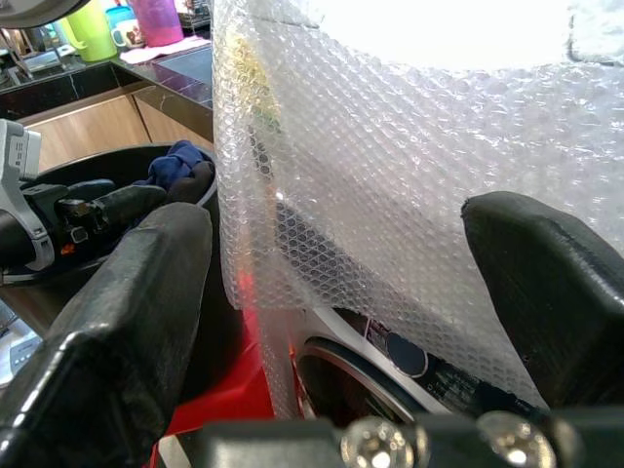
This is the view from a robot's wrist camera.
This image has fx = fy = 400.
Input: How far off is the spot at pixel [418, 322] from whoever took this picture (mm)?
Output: roughly 273mm
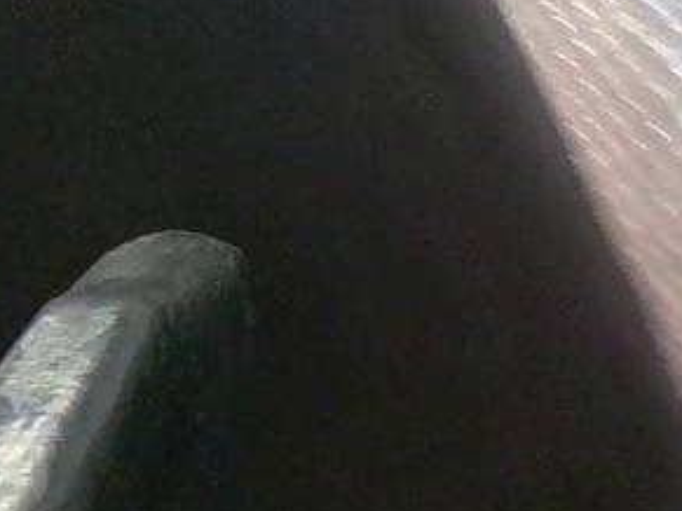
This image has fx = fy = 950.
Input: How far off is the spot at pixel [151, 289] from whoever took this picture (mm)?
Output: roughly 79mm
